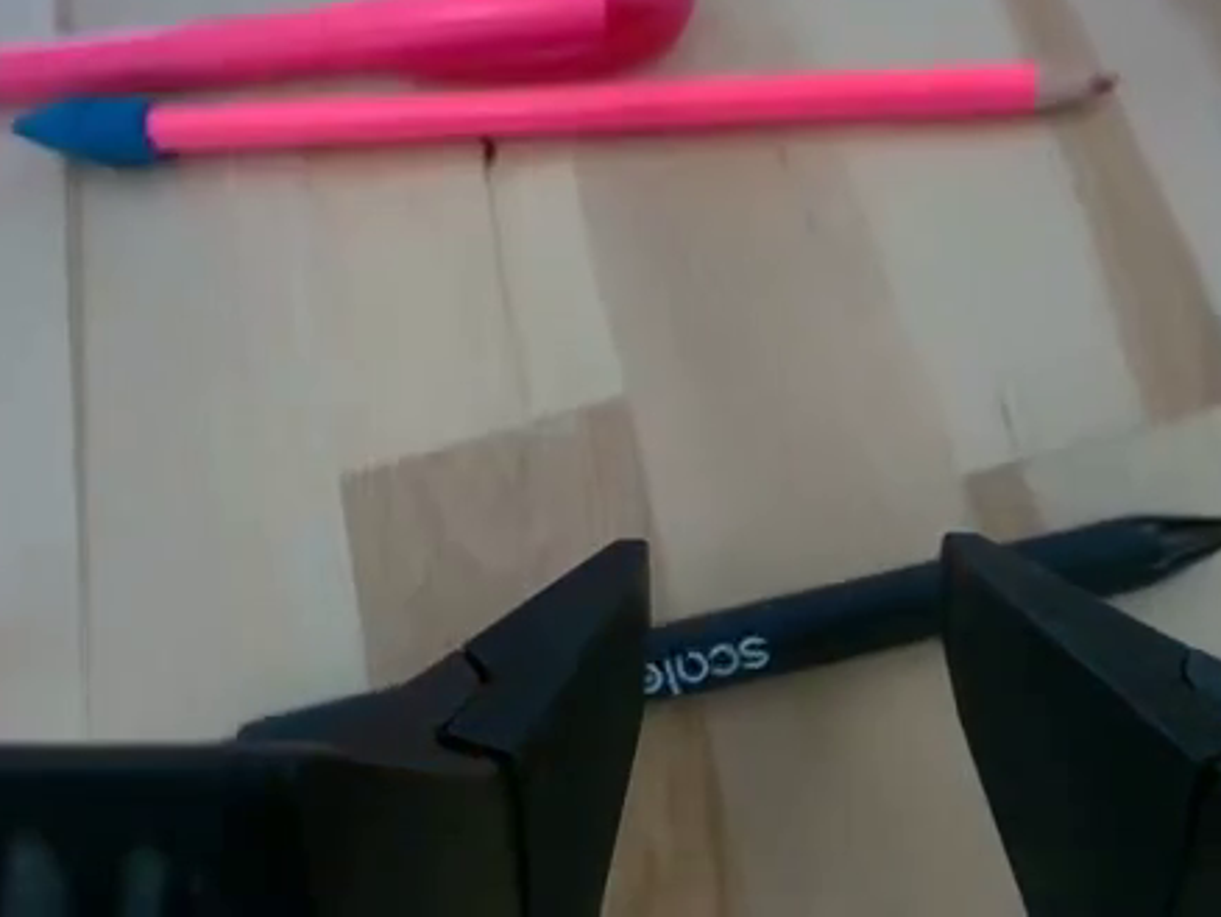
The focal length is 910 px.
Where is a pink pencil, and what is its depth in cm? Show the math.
Pixel: (572, 112)
Edges: (23, 135), (1104, 93)
Span in the image = sqrt((1104 - 23)^2 + (135 - 93)^2) = 1082 px
Physical span ≈ 18.2 cm
Depth = focal length * physical span / span in the image = 910 * 18.2 / 1082 = 15.3 cm
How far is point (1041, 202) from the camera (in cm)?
14.0
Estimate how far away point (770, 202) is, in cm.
14.5
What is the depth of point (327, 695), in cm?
13.0
